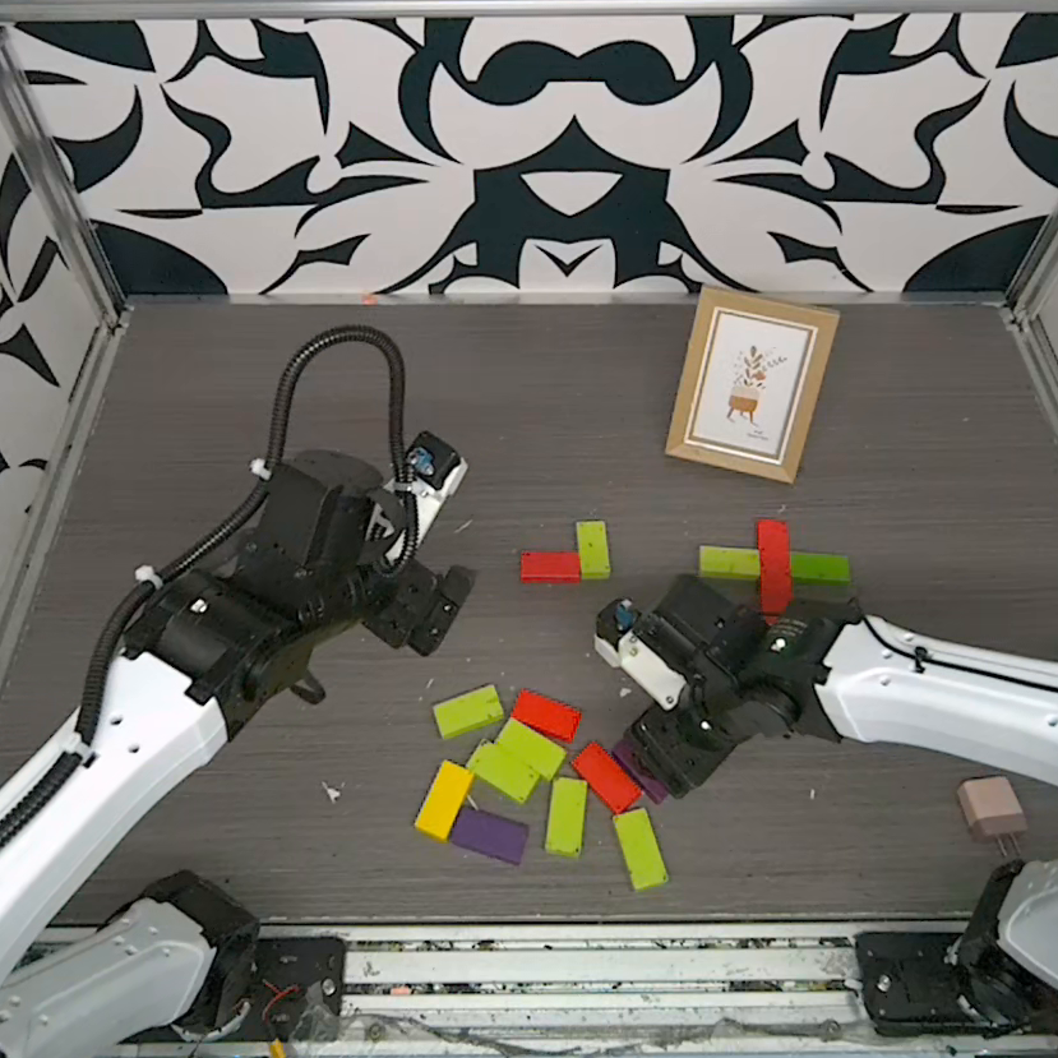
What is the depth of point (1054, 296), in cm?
123.2
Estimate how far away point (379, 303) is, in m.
1.24
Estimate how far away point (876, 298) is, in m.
1.28
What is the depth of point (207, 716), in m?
0.50
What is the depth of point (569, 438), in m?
1.11
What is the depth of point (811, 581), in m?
0.98
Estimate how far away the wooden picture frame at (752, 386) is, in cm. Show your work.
Opposite edges: (733, 470), (770, 302)
Actual size ≈ 18.8 cm
Size in the image = √((770 − 733)² + (470 − 302)²) = 172 px
Focal length ≈ 970 px
Distance = focal length × actual size ÷ size in the image = 970 × 18.8 ÷ 172 = 106.0 cm
